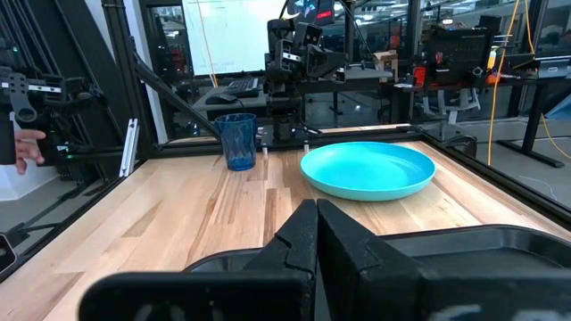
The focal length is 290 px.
camera to the spot at [377, 118] distance pls
Answer in cm. Maybe 334.5 cm.
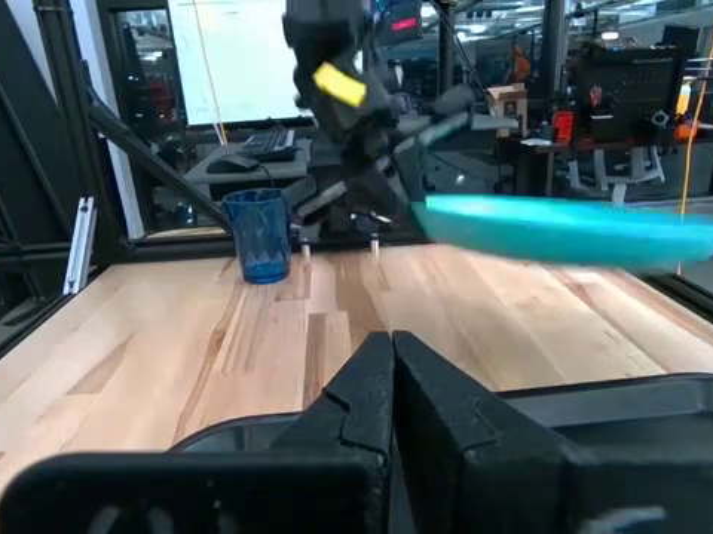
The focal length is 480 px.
camera to the spot at [125, 39] distance pls
Answer in cm. Maybe 318.8 cm.
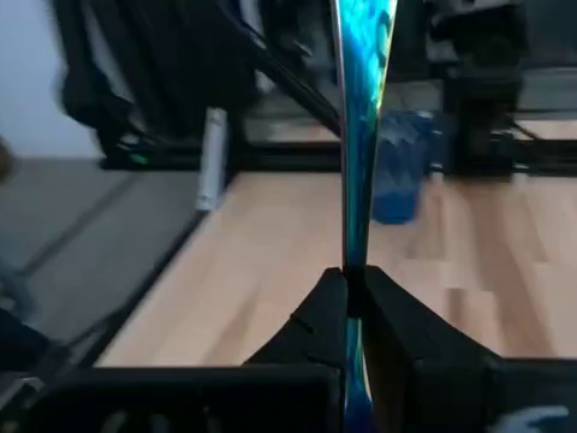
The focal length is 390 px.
camera to the spot at [17, 48] distance pls
Answer in cm. Maybe 210.6 cm.
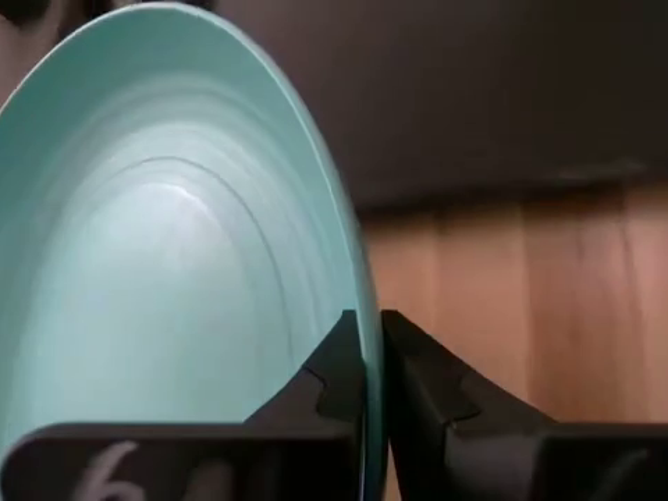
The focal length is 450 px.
camera to the spot at [105, 150] distance pls
Answer in cm. Maybe 18.4 cm.
